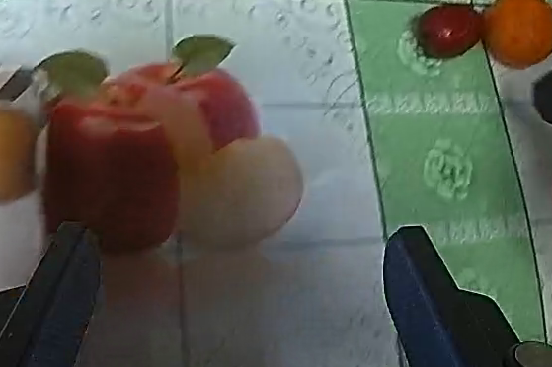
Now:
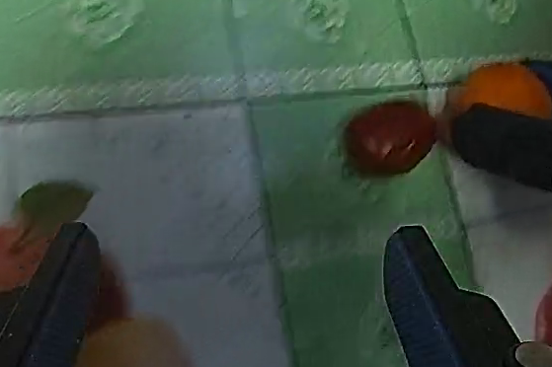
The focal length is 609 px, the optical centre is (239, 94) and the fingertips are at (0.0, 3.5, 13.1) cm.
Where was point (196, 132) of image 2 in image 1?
[309, 13]
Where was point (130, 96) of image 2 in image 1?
out of view
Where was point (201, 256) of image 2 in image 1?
[312, 96]
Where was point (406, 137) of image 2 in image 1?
[461, 27]
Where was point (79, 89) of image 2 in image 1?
out of view
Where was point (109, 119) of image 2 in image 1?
out of view
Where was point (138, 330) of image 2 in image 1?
[261, 146]
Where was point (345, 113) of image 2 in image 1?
[415, 13]
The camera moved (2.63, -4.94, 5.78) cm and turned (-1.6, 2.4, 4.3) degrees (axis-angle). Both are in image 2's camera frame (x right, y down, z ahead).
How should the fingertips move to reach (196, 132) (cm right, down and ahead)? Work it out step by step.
Same point in image 1: (309, 13)
Lens distortion: small
With the camera's turn undone = (309, 13) rotated by (1.6, -2.4, -4.3) degrees = (277, -8)
Disparity in y = -8 - 132 = -140 px
Pixels from centre = -8 - 94 = -102 px
Depth = (focal length · move down - pixels from centre · move ahead) / disparity = (609 · (-4.94) - (-102) · 5.78) / (-140) = (-3008.46 - (-589.56)) / (-140) = -2418.9 / (-140) = 17.3 cm
Right of the camera = (x - centre x) · depth / focal length = (196 - 239) · 17.3 / 609 = -1.2 cm
Down from the camera = (y - centre y) · depth / focal length = (132 - 94) · 17.3 / 609 = 1.1 cm
From the fingertips = (right, down, depth) - fingertips = (-1.2, 1.1, 17.3) - (0.0, 3.5, 13.1) = (-1.2, -2.4, 4.2) cm
Would the fingertips close on that exact spot? no
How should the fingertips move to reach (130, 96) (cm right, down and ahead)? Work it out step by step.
Same point in image 1: out of view, so can't triangulate
Depth by eye ≈ 17.2 cm
Right of the camera = (x - centre x) · depth / focal length = (130 - 239) · 17.2 / 609 = -3.1 cm
Down from the camera = (y - centre y) · depth / focal length = (96 - 94) · 17.2 / 609 = 0.1 cm
From the fingertips = (right, down, depth) - fingertips = (-3.1, 0.1, 17.2) - (0.0, 3.5, 13.1) = (-3.1, -3.4, 4.1) cm
Would the fingertips close on that exact spot? no
